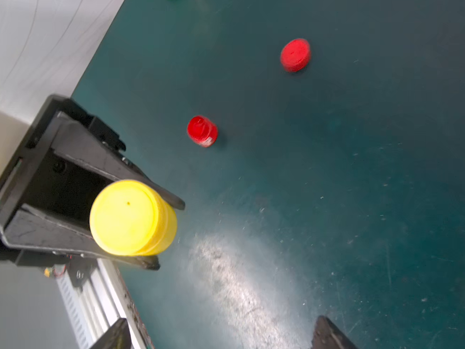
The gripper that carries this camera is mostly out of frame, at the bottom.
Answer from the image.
Along the direction of approach, how far does the red lid at (296, 54) lie ahead of the tips in metres? Return JSON. -> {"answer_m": 0.283}
how far to strafe and how far to raise or lower to aim at the yellow lid at (126, 208)
Use metres. Return JSON. Use signs: + is left and up. -> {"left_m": 0.042, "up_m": 0.034}
What left-right shift would put the TCP in line with the red lid at (296, 54) in metres? Return JSON. Positive means left. -> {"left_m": -0.099}
In the approach direction, what's the distance between the fingertips and the yellow lid at (126, 208) in metres? Return JSON. -> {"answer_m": 0.032}
